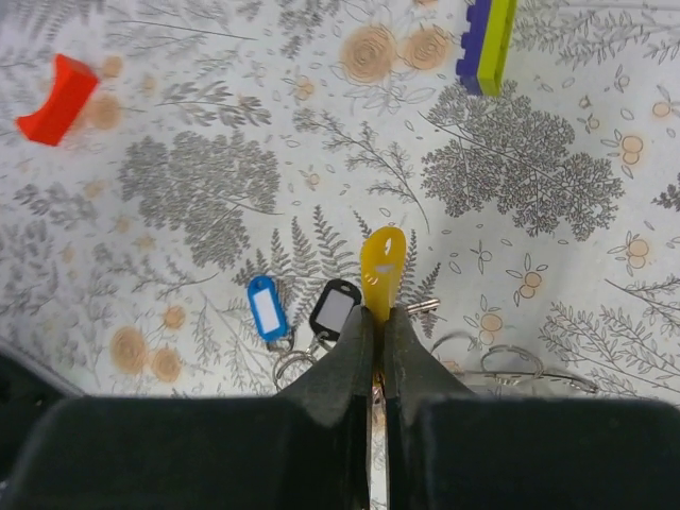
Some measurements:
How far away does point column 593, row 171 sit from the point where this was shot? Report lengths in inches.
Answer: 10.1 in
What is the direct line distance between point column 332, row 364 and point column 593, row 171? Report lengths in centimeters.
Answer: 23.2 cm
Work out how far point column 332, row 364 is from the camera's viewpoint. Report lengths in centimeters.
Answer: 9.6 cm
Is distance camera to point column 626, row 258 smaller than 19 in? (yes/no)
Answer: yes
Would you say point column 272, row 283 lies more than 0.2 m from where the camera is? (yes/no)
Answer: yes
